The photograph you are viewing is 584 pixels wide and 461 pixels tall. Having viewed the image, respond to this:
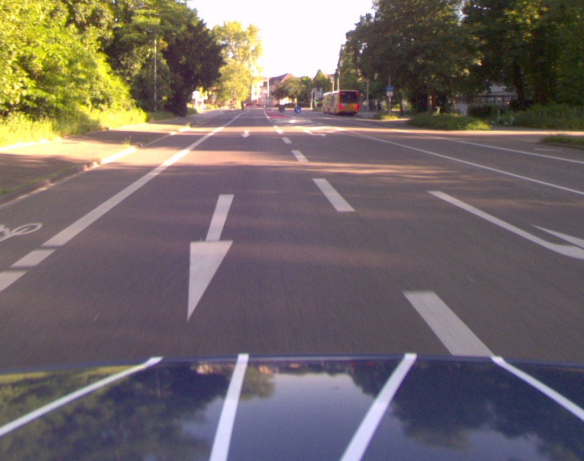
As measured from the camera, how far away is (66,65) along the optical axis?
63.1ft

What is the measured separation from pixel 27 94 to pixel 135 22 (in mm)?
16265

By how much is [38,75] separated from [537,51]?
36444 mm

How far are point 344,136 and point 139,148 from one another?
9.66 metres

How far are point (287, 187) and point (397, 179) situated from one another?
255 cm

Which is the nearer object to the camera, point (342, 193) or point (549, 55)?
point (342, 193)

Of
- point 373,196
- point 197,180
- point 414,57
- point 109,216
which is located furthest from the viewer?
point 414,57

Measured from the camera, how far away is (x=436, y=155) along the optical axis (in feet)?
49.9

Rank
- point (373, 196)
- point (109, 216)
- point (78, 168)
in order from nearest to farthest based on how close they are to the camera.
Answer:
point (109, 216)
point (373, 196)
point (78, 168)

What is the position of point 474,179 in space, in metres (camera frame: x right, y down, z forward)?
(3.77, -1.13, 10.84)

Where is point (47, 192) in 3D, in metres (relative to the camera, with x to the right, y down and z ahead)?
(-4.93, -0.71, 9.64)

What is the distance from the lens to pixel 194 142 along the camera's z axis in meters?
20.0

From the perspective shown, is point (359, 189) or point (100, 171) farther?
point (100, 171)

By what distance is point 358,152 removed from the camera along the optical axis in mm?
16013

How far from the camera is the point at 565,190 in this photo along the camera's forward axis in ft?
32.5

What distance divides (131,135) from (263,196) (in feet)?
49.6

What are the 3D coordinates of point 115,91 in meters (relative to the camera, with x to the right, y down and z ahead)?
(-10.96, -8.37, 28.62)

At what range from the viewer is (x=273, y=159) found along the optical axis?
46.1 ft

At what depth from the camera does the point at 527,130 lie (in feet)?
94.7

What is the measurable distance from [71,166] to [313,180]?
635 cm

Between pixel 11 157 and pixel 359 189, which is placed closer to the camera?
pixel 359 189

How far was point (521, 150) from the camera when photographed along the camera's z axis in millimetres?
18472

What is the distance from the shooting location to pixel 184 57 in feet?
138
